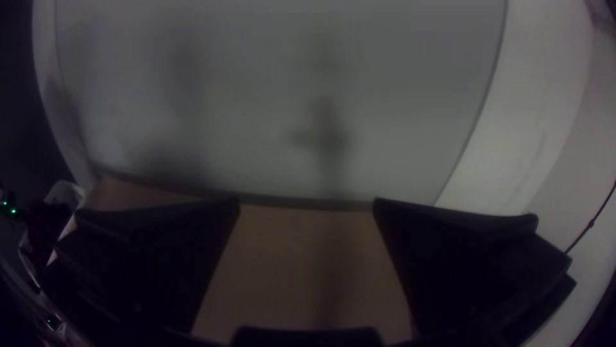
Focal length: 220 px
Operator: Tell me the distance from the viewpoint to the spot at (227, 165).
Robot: 75.4 centimetres
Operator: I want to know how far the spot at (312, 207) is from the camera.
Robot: 85.2 centimetres
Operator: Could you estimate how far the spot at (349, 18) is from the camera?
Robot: 47.6 centimetres
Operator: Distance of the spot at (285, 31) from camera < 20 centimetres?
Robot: no
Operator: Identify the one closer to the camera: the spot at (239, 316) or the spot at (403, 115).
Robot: the spot at (239, 316)
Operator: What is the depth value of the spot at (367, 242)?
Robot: 59.9 centimetres
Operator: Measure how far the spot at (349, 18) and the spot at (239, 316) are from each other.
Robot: 77.6 centimetres
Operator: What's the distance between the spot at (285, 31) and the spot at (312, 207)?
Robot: 64.2 centimetres
